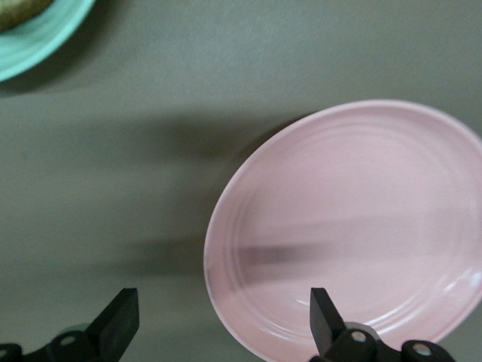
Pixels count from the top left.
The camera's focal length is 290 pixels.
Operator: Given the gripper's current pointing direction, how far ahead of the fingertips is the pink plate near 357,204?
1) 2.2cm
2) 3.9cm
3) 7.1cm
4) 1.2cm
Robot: 2) 3.9cm
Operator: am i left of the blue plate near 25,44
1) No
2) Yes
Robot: 1) No
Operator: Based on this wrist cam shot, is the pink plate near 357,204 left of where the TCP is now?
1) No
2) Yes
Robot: 1) No
